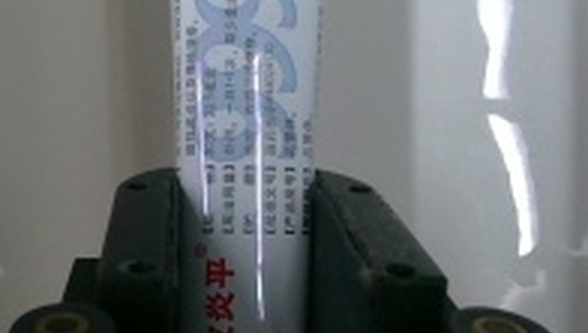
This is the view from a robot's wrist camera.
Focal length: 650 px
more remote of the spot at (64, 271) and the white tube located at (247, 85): spot at (64, 271)
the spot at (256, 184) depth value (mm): 85
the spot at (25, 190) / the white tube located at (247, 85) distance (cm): 12
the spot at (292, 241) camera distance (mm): 88
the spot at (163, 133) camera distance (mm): 180
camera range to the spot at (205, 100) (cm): 8
